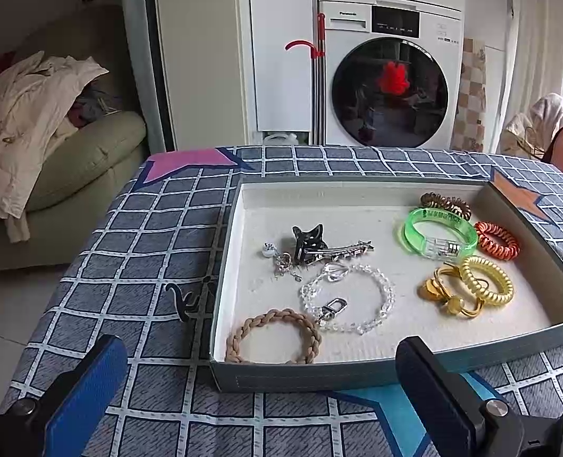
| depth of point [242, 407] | 17.0 cm |
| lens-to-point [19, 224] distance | 75.5 cm |
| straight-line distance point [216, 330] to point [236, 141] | 98.9 cm |
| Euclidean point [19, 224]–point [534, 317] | 115.4 cm |
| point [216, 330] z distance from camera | 18.0 cm |
